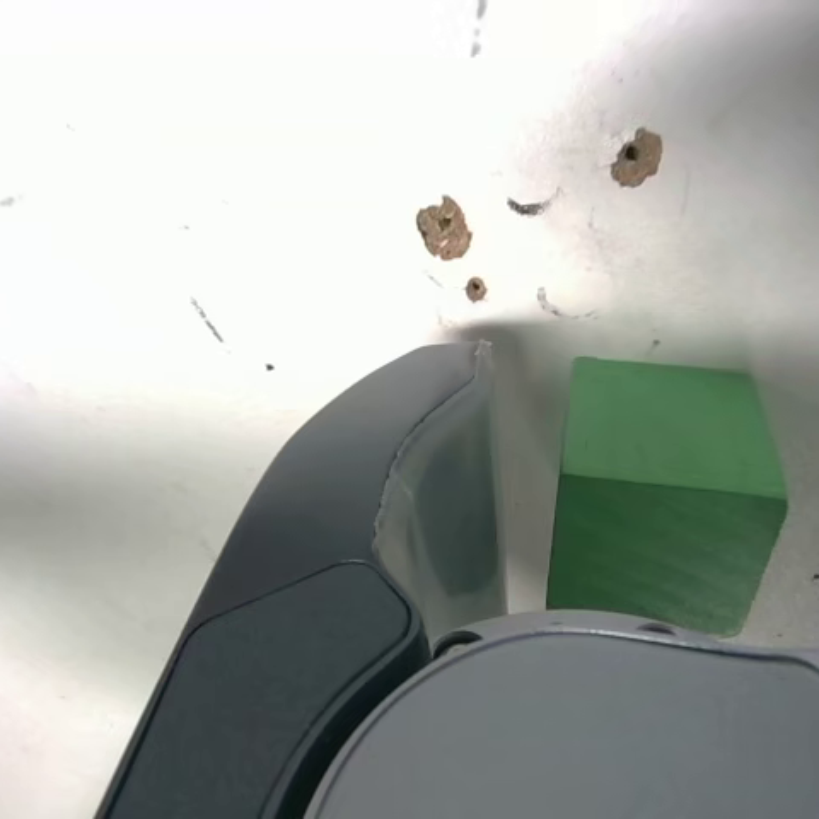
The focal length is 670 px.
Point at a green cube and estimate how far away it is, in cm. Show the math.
Position in the image: (667, 487)
Edges: (560, 483), (785, 510)
Size in pixels = sqrt((785 - 560)**2 + (510 - 483)**2) = 227 px
Actual size ~ 3.7 cm
Depth = focal length * actual size / size in pixels = 670 * 3.7 / 227 = 10.9 cm
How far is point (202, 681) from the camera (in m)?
0.07
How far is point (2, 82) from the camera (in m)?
0.13
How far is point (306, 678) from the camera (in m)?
0.06
